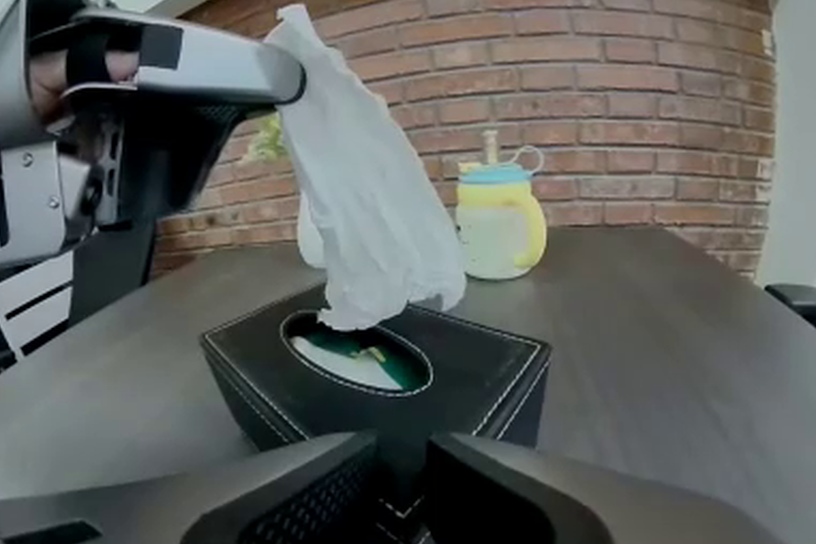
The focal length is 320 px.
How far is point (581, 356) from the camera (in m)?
0.291
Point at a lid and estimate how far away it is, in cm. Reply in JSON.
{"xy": [493, 174], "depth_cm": 42.4}
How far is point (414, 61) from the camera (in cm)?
61.6
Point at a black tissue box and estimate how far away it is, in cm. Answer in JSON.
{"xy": [482, 363], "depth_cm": 16.0}
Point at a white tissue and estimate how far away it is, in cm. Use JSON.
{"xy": [363, 200], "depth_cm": 15.1}
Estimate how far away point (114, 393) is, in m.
0.301
